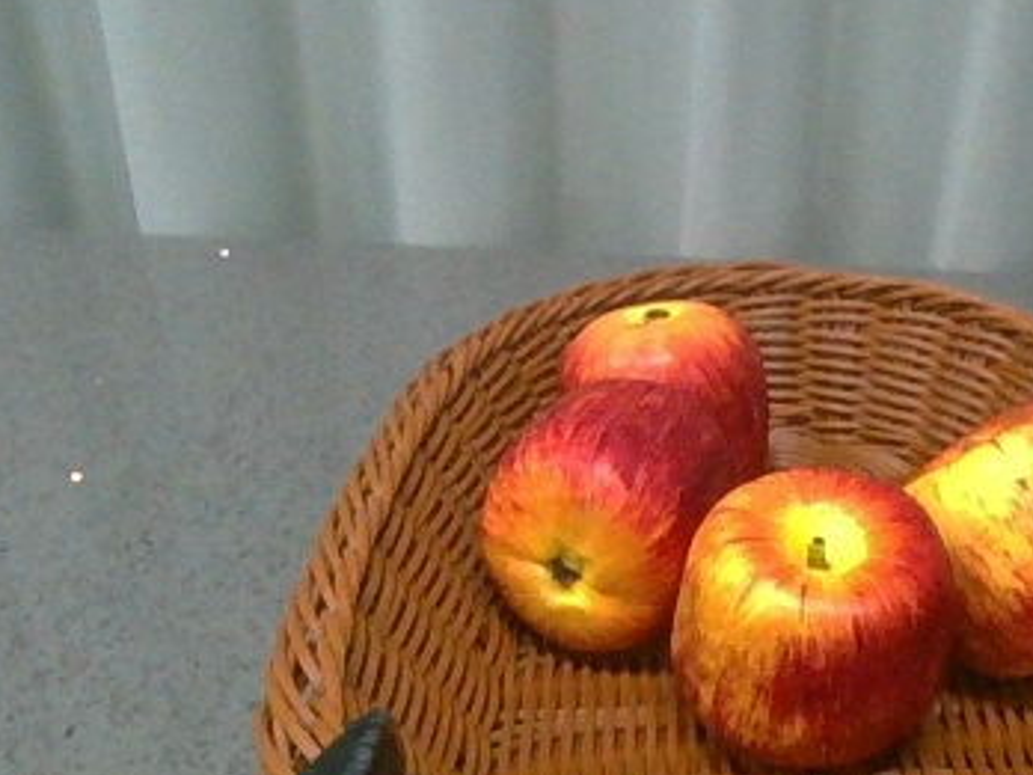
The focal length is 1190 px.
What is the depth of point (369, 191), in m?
0.68
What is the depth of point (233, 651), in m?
0.35
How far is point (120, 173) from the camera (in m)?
0.68
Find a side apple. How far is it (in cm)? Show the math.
Pixel: (604, 485)
Edges: (539, 630), (659, 385)
Size in pixels = √((659 − 539)² + (630 − 385)²) = 273 px
Physical size ≈ 7.4 cm
Distance from the camera = focal length × physical size ÷ size in pixels = 1190 × 7.4 ÷ 273 = 32.3 cm
